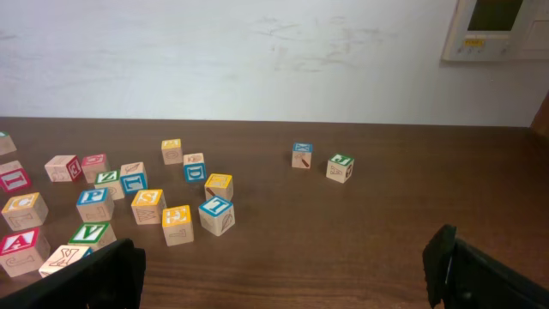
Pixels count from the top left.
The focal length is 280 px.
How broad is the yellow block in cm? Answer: ~4.0 cm
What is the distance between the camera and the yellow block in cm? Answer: ~33.4 cm
